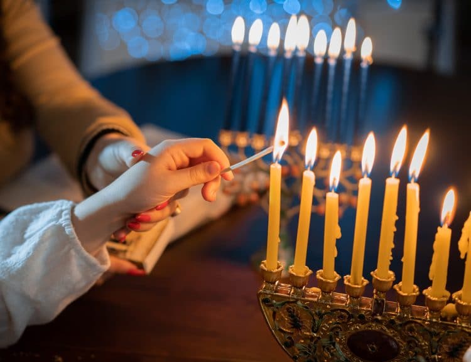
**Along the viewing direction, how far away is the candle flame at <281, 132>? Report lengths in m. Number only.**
0.630

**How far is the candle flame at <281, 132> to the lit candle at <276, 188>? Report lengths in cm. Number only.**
5.3

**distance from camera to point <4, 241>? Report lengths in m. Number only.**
0.668

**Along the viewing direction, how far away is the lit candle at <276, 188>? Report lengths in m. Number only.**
0.597

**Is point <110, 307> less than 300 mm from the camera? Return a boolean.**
false

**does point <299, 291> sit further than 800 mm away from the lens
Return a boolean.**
false

